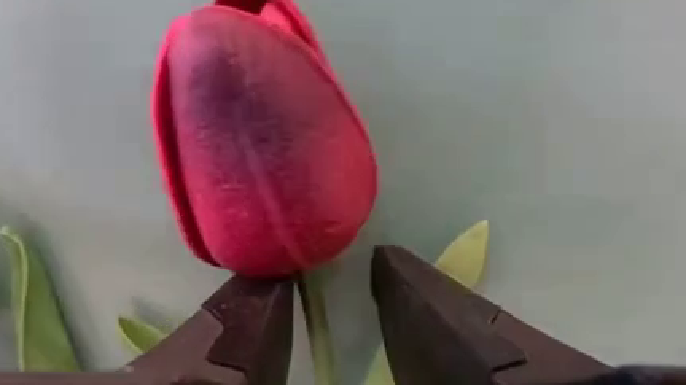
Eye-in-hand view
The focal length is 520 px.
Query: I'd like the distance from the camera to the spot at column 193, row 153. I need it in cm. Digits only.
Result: 7.2
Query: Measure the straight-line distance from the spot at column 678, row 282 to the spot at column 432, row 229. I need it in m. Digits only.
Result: 0.050
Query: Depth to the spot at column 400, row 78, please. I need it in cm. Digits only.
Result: 9.5
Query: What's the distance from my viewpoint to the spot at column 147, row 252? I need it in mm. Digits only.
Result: 105
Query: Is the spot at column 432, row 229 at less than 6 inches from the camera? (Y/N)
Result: Y
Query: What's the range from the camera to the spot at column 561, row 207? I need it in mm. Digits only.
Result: 103
